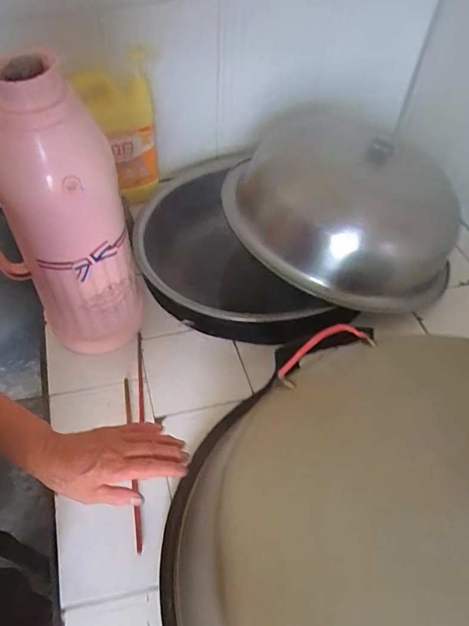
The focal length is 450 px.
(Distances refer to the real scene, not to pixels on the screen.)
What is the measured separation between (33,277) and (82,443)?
0.290 m

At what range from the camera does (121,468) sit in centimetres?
40.9

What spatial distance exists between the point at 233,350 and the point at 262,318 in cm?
7.2

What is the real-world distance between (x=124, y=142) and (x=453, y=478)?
0.760m

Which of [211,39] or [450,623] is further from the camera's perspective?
[211,39]

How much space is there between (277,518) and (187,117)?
0.948 m

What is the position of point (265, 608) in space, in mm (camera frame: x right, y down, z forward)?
(34, 323, 439)

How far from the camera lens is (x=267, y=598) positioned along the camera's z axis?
445 millimetres

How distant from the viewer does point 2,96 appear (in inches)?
18.76

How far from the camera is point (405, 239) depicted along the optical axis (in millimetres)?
715

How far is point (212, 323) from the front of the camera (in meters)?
0.744

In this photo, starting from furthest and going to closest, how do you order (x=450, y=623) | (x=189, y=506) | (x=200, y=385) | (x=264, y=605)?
1. (x=200, y=385)
2. (x=189, y=506)
3. (x=264, y=605)
4. (x=450, y=623)

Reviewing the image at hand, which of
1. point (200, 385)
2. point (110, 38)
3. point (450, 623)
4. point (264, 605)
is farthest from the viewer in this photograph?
point (110, 38)

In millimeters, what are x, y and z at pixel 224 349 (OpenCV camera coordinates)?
(-20, 66, 721)

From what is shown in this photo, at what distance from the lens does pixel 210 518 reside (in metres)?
0.497

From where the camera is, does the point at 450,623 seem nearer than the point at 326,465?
Yes

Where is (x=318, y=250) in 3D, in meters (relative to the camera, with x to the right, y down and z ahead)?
(0.118, -0.080, 0.709)

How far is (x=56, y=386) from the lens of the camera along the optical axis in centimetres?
65.1

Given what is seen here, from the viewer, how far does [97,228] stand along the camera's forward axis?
1.780 ft

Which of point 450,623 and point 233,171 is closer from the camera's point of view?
point 450,623

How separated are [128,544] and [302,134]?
2.512 feet

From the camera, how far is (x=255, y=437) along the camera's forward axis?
507 millimetres

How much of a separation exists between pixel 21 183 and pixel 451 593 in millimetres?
584
